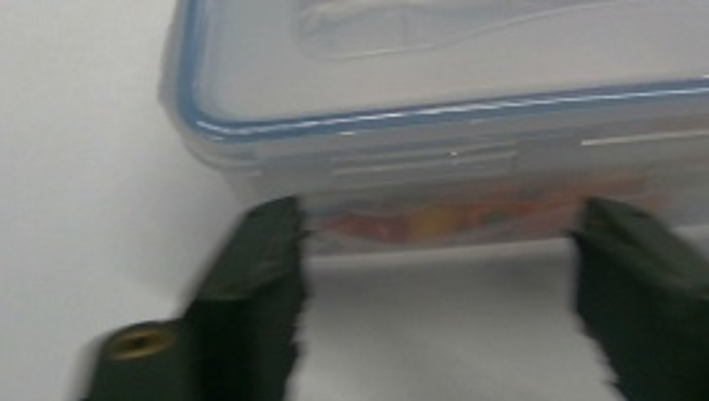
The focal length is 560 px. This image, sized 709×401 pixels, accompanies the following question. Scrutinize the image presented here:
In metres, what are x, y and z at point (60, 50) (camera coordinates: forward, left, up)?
(0.239, 0.120, 0.062)

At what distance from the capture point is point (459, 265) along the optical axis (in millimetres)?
167

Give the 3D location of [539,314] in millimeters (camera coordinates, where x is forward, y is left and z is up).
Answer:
(157, -53, -32)

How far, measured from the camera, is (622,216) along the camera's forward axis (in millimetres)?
89

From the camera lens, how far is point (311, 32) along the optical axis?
126 mm

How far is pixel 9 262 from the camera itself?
0.614 ft

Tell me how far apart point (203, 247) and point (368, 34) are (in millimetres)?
93

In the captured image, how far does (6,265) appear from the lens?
187mm

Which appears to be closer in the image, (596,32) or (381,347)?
(596,32)

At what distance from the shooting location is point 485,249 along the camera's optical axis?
6.66 inches

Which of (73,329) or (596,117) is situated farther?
(73,329)

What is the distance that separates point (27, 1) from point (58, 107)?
0.239 feet

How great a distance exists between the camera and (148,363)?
0.210ft

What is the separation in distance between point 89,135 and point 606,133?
7.08 inches

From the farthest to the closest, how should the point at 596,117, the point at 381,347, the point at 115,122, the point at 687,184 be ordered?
the point at 115,122 > the point at 381,347 > the point at 687,184 > the point at 596,117

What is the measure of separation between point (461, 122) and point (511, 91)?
0.48 inches

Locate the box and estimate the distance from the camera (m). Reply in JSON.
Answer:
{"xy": [544, 53], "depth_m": 0.114}

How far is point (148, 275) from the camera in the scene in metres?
0.178
